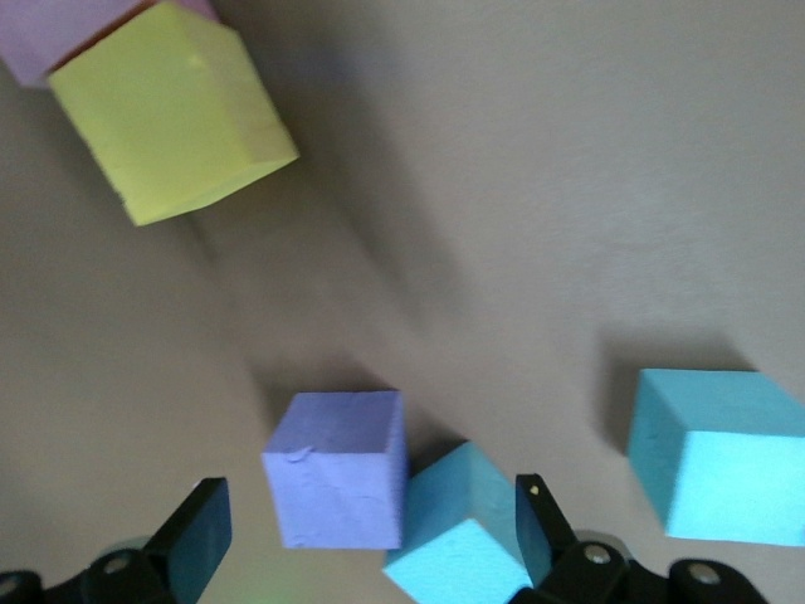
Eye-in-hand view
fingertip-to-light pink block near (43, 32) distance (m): 0.199
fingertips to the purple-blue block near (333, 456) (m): 0.066
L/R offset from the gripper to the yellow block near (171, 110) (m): 0.076 to the left
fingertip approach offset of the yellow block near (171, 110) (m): 0.032
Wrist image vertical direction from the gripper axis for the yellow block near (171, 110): up
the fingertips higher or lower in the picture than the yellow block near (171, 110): lower
